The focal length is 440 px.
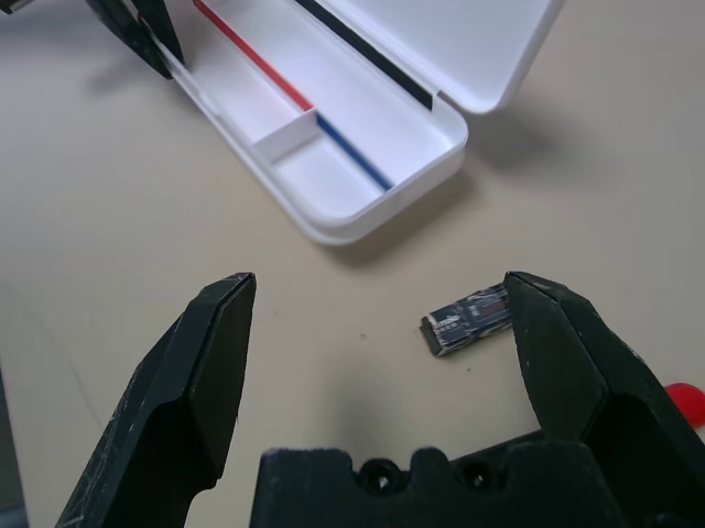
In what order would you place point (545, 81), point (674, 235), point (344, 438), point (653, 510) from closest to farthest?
1. point (653, 510)
2. point (344, 438)
3. point (674, 235)
4. point (545, 81)

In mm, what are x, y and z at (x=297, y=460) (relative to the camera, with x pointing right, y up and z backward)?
(-7, -27, -60)

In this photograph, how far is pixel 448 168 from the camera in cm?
21.4

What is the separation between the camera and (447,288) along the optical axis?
0.194 m

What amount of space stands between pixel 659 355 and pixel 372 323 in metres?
0.116

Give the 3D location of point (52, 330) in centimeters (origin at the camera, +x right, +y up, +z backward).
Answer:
(-13.5, -3.1, -19.7)

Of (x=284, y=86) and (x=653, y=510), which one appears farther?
(x=284, y=86)

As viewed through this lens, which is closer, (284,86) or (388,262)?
(388,262)

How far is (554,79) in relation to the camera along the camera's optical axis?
0.821 ft

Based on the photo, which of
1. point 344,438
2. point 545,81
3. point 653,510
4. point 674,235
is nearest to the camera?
point 653,510

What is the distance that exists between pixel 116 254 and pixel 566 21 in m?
0.302

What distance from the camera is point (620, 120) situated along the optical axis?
0.763 ft

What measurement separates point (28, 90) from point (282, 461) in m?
0.329

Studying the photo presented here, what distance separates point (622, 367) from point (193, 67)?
0.287 m

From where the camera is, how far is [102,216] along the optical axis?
0.227 metres

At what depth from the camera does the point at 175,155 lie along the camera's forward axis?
9.52 inches

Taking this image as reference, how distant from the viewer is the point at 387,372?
0.178 meters

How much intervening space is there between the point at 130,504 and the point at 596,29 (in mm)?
333

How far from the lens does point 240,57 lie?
0.275 meters

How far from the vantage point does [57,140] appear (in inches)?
10.12

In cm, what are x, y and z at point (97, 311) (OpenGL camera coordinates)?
(-11.6, -2.2, -20.0)

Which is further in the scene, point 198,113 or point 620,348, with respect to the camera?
point 198,113
